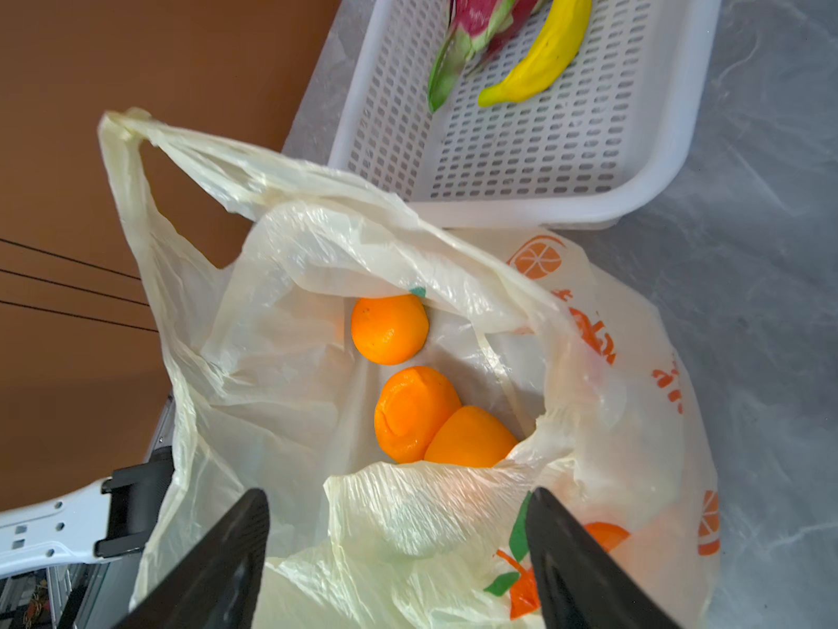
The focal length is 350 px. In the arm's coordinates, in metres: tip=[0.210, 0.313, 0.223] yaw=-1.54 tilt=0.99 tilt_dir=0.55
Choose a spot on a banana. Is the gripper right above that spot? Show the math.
Banana: at (552, 53)
Going straight down, the gripper lands at: (531, 472)
Error right in the image: about 0.046 m
Error up in the image: about 0.301 m
Image right, in the arm's axes = (cos(yaw), sin(yaw)) = (cos(-1.54), sin(-1.54)) = (0.031, -1.000)
Image up, in the arm's axes = (-sin(yaw), cos(yaw)) = (1.000, 0.031)
Move = error right * image right + error up * image up = 0.046 * (0.031, -1.000) + 0.301 * (1.000, 0.031) = (0.302, -0.037) m
New position = tip + move = (0.210, 0.313) + (0.302, -0.037) = (0.512, 0.276) m
Length of the move = sqrt(0.302^2 + (-0.037)^2) = 0.304 m
Lined up (within 0.02 m)? 0.304 >= 0.02, so no
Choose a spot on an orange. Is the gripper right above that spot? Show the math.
Orange: at (420, 400)
Going straight down, the gripper lands at: (531, 472)
Error right in the image: about -0.089 m
Error up in the image: about 0.043 m
Image right, in the arm's axes = (cos(yaw), sin(yaw)) = (cos(-1.54), sin(-1.54)) = (0.031, -1.000)
Image up, in the arm's axes = (-sin(yaw), cos(yaw)) = (1.000, 0.031)
Move = error right * image right + error up * image up = -0.089 * (0.031, -1.000) + 0.043 * (1.000, 0.031) = (0.040, 0.090) m
New position = tip + move = (0.210, 0.313) + (0.040, 0.090) = (0.250, 0.403) m
Length of the move = sqrt(0.040^2 + 0.090^2) = 0.098 m
Lined up (within 0.02 m)? 0.098 >= 0.02, so no
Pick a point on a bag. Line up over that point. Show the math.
Bag: at (385, 538)
Going straight down, the gripper lands at: (531, 472)
Error right in the image: about -0.071 m
Error up in the image: about -0.031 m
Image right, in the arm's axes = (cos(yaw), sin(yaw)) = (cos(-1.54), sin(-1.54)) = (0.031, -1.000)
Image up, in the arm's axes = (-sin(yaw), cos(yaw)) = (1.000, 0.031)
Move = error right * image right + error up * image up = -0.071 * (0.031, -1.000) + (-0.031) * (1.000, 0.031) = (-0.033, 0.070) m
New position = tip + move = (0.210, 0.313) + (-0.033, 0.070) = (0.177, 0.383) m
Length of the move = sqrt((-0.033)^2 + 0.070^2) = 0.077 m
Lined up before moving (within 0.02 m)? 0.077 >= 0.02, so no
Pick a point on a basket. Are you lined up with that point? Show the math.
Basket: at (566, 158)
Going straight down, the gripper lands at: (531, 472)
Error right in the image: about 0.039 m
Error up in the image: about 0.227 m
Image right, in the arm's axes = (cos(yaw), sin(yaw)) = (cos(-1.54), sin(-1.54)) = (0.031, -1.000)
Image up, in the arm's axes = (-sin(yaw), cos(yaw)) = (1.000, 0.031)
Move = error right * image right + error up * image up = 0.039 * (0.031, -1.000) + 0.227 * (1.000, 0.031) = (0.228, -0.032) m
New position = tip + move = (0.210, 0.313) + (0.228, -0.032) = (0.438, 0.281) m
Length of the move = sqrt(0.228^2 + (-0.032)^2) = 0.230 m
Lined up (within 0.02 m)? 0.230 >= 0.02, so no
